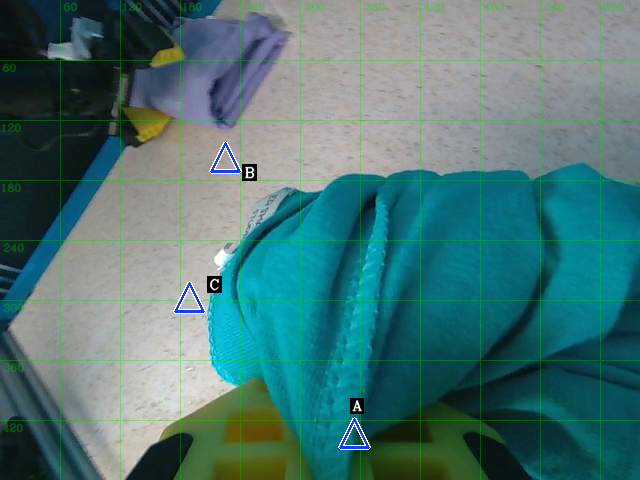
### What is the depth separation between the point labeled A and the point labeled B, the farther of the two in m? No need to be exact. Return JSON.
{"answer_m": 0.42}

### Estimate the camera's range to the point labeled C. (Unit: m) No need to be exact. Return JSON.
{"answer_m": 0.42}

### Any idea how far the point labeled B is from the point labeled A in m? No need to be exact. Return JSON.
{"answer_m": 0.45}

